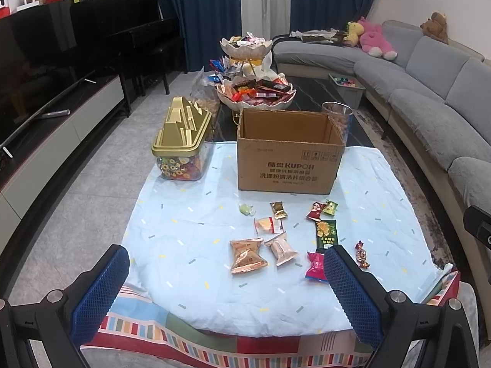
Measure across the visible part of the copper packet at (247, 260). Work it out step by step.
Physical size ≈ 6.4 cm
Edge pixels: (246, 238), (249, 272)
Apparent size = √((249 - 246)² + (272 - 238)²) = 34 px
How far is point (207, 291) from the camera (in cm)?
39.5
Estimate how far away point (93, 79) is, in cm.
159.4
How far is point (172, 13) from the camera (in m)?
2.307
